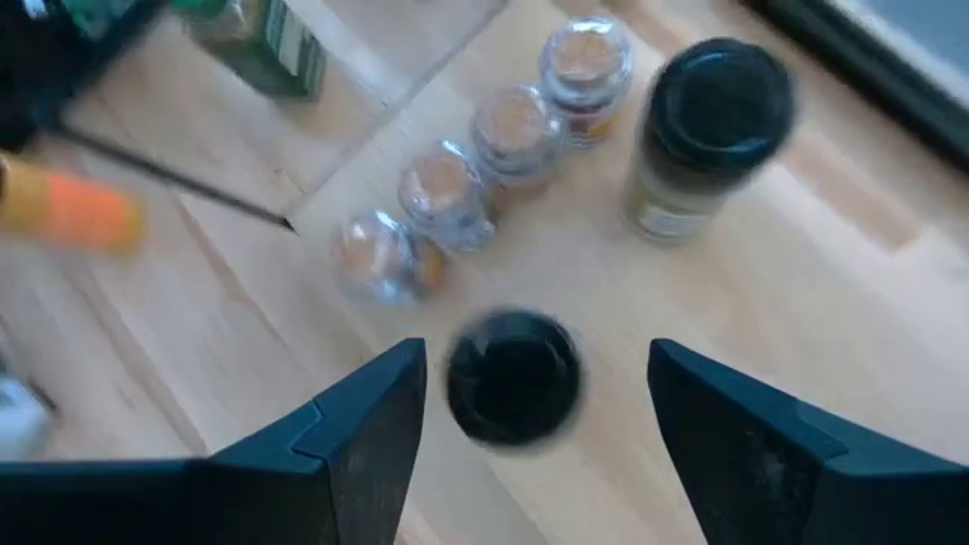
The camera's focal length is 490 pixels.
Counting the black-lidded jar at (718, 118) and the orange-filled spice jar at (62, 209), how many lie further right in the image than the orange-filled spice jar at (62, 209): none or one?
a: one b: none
a
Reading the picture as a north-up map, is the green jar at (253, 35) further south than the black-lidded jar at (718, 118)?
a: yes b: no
b
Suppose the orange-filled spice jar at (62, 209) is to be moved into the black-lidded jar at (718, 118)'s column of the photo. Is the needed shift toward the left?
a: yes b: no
b
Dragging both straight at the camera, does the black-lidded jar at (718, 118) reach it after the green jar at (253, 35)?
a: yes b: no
b
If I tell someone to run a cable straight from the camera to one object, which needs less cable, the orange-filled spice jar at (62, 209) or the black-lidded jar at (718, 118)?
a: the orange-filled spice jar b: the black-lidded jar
b
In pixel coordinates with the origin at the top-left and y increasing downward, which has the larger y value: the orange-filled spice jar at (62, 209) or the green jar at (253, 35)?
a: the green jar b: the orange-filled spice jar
b
